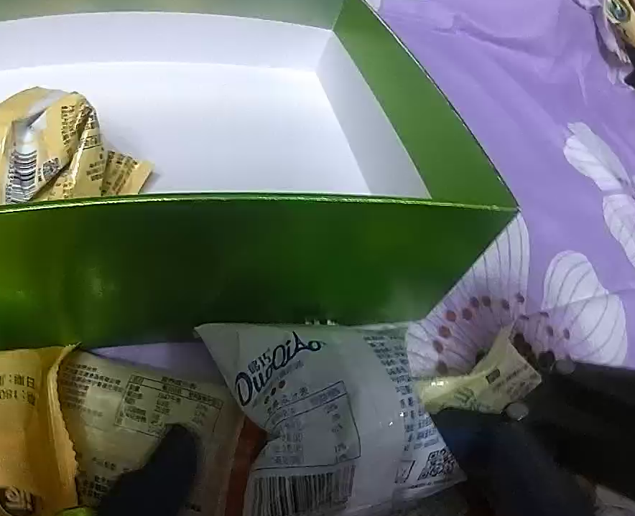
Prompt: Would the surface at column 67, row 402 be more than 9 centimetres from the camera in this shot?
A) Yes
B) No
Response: A

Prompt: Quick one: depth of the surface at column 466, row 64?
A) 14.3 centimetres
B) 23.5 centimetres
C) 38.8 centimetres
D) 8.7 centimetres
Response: C

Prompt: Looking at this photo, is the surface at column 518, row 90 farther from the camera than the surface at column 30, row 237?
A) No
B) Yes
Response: B

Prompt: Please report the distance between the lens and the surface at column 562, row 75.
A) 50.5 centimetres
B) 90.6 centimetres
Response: A

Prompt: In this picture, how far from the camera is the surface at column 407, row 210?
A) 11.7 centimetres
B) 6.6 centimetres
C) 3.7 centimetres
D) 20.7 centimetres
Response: A

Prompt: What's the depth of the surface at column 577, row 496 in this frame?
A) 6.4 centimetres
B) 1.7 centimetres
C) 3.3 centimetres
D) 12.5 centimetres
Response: A

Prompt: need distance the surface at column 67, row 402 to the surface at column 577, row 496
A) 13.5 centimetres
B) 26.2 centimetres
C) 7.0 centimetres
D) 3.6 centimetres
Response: A

